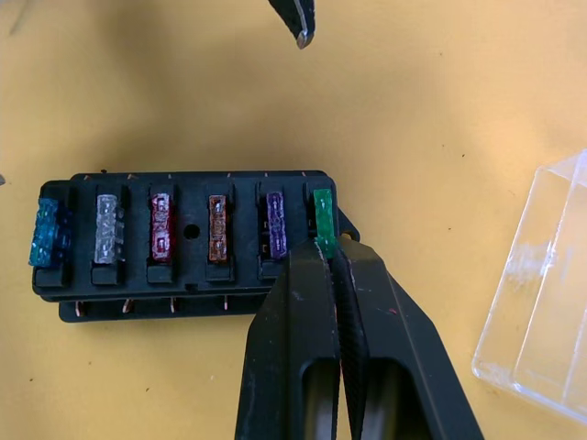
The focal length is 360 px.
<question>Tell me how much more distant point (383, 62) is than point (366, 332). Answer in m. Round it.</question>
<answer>0.09 metres</answer>
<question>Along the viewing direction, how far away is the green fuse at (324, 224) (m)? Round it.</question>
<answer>0.11 metres</answer>
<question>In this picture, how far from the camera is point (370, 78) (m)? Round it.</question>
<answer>0.15 metres</answer>
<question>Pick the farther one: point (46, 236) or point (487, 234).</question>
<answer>point (487, 234)</answer>
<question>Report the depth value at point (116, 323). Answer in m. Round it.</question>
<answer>0.12 metres</answer>
